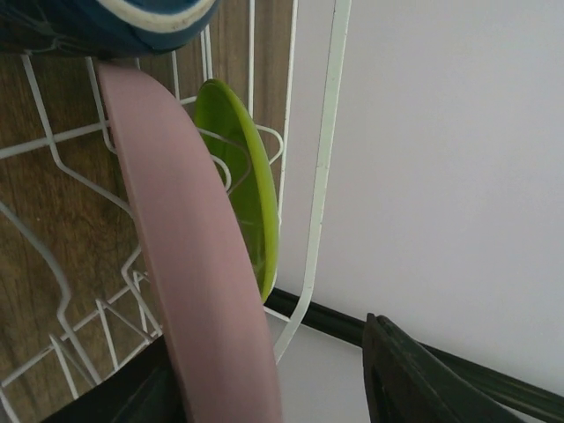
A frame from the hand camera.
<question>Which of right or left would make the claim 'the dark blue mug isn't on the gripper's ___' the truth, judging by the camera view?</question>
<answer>right</answer>
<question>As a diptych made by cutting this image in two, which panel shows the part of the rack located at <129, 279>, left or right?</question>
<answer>left</answer>
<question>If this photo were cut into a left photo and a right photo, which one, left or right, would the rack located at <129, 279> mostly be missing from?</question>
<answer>right</answer>
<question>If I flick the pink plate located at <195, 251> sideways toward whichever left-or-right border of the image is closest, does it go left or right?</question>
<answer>left</answer>
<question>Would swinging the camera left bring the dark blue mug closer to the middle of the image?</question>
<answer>yes</answer>
